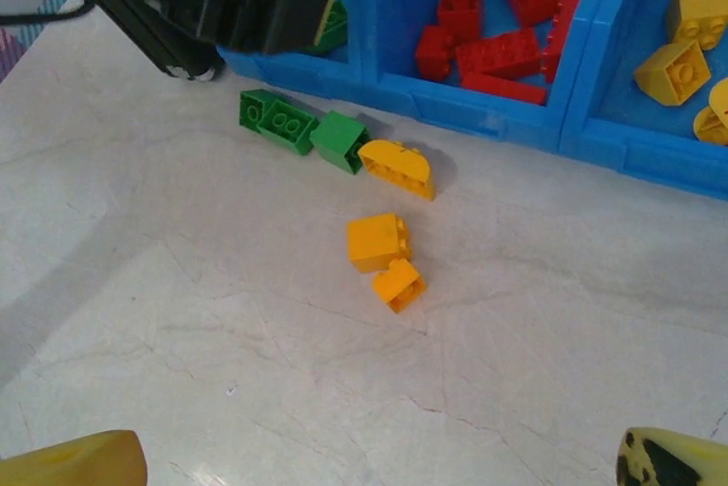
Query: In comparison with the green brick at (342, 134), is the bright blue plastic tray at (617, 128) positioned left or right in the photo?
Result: right
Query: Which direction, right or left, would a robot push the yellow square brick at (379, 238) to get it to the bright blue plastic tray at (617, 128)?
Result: right
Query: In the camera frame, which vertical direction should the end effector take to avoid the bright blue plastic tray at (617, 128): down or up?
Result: down
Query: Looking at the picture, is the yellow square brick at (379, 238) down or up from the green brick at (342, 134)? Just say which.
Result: down
